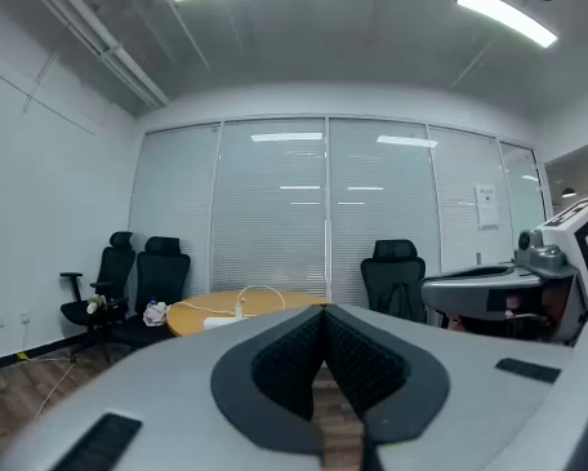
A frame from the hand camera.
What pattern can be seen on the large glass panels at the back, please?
Fine horizontal lines
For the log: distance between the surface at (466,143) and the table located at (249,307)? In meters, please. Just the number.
2.57
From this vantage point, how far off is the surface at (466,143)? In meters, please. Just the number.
1.47
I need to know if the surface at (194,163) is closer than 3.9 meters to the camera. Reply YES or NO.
YES
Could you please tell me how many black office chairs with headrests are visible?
Three
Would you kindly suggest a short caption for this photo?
Gripper's view of an office meeting area
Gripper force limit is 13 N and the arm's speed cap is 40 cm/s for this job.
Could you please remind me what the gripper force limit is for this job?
The gripper force limit is 13 N.
